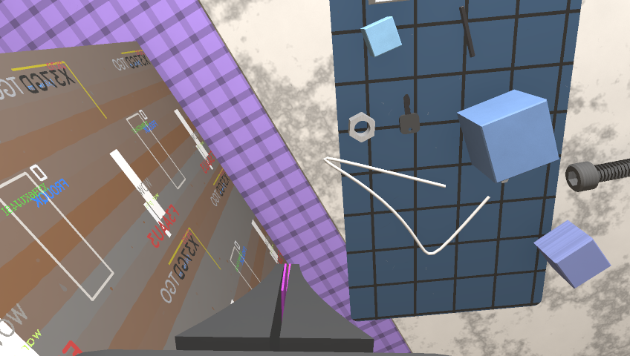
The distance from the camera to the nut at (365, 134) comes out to 16.6 in.
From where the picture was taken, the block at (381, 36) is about 14.6 in away.
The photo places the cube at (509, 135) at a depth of 14.7 in.
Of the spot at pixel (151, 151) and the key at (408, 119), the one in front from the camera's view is the key at (408, 119).
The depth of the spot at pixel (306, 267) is 48.6 in.
